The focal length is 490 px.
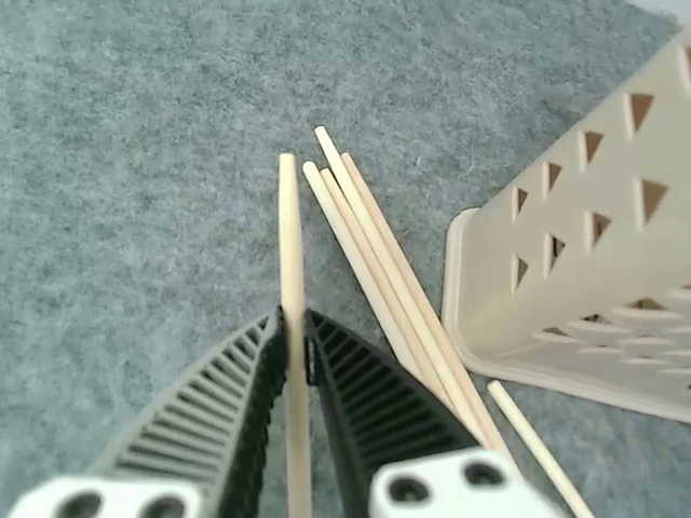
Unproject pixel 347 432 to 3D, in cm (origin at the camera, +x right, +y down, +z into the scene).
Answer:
(0.0, 3.1, 8.9)

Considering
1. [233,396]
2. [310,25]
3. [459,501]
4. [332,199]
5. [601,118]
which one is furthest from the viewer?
[310,25]

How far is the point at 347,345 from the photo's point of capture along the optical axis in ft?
0.378

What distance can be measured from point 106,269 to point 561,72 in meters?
0.236

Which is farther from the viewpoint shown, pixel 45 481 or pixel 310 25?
pixel 310 25

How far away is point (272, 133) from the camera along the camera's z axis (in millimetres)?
196

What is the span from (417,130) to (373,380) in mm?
144

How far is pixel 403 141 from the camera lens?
0.212 meters

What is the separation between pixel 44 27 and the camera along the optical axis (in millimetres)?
187

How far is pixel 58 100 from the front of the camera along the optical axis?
0.580ft

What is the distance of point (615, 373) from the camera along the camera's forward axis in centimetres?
16.2

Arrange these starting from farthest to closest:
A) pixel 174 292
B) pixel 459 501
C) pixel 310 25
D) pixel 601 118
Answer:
pixel 310 25
pixel 174 292
pixel 601 118
pixel 459 501

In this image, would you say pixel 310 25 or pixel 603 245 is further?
pixel 310 25

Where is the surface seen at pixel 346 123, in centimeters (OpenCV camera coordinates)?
(0.1, -5.9, 20.7)

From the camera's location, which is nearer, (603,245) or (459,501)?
(459,501)

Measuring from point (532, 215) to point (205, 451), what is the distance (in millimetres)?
112

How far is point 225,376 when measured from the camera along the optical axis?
4.01 inches

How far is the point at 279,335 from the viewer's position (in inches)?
4.71

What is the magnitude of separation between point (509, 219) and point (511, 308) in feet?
0.100

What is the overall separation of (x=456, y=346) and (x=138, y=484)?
12.9 centimetres

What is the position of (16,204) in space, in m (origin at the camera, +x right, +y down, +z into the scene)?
(-0.107, -0.019, 0.159)

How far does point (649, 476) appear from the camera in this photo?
18.0 centimetres

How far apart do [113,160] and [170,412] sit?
116mm
